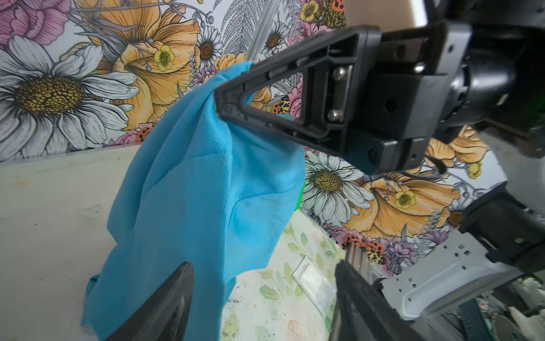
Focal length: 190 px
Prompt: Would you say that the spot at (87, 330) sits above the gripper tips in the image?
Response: no

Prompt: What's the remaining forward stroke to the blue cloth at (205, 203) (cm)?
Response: 2.5

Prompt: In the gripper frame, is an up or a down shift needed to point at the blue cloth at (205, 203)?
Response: up

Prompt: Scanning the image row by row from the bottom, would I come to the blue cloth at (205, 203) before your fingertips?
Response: no

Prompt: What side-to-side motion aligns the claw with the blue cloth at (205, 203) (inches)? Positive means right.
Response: -1.4

